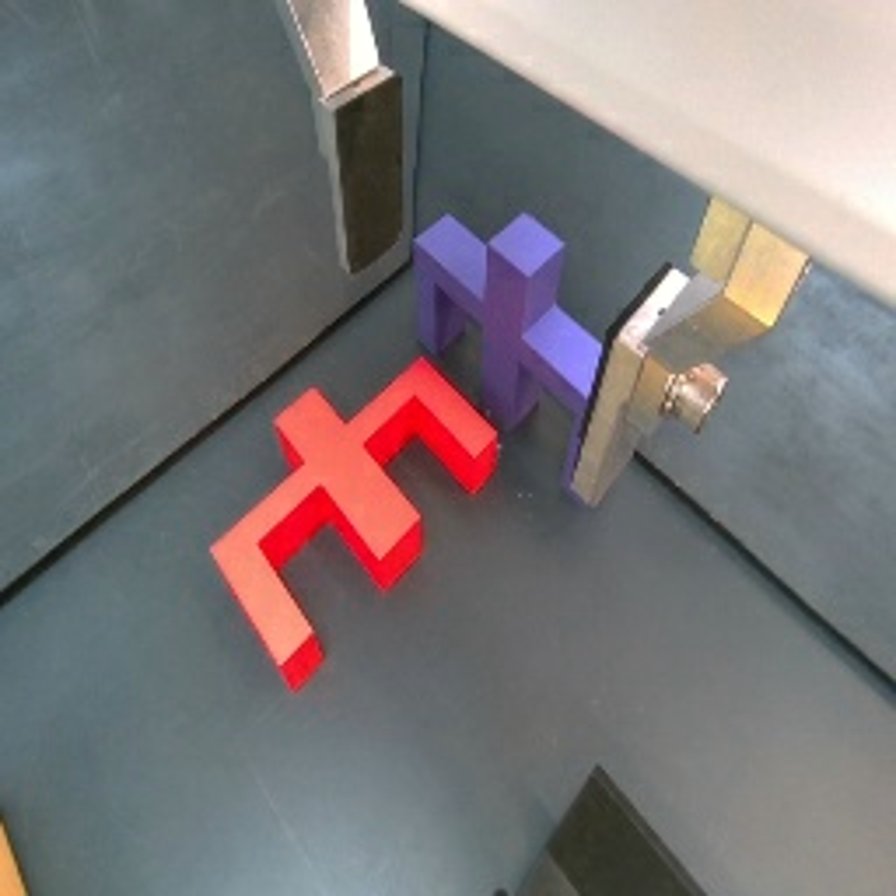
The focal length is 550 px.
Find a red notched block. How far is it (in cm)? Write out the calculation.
Pixel: (341, 481)
Edges: (287, 460), (404, 565)
Size in pixels = sqrt((404 - 287)^2 + (565 - 460)^2) = 157 px
True size ≈ 9.5 cm
Distance from the camera = focal length * true size / size in pixels = 550 * 9.5 / 157 = 33.3 cm
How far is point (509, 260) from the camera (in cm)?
29.5
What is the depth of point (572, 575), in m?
0.32
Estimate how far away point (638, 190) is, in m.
0.35
